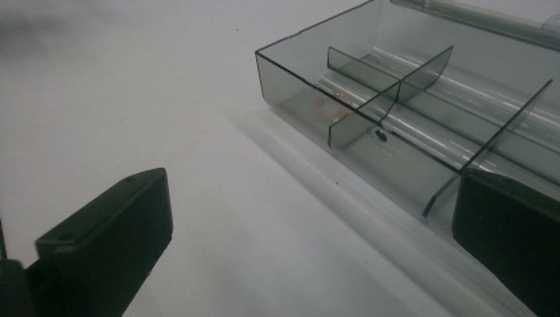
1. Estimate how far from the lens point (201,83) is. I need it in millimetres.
229 millimetres
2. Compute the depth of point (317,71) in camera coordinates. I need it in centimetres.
21.0 centimetres
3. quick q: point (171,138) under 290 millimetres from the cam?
yep
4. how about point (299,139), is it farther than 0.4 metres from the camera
nope
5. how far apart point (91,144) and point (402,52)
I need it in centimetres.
24.2 centimetres
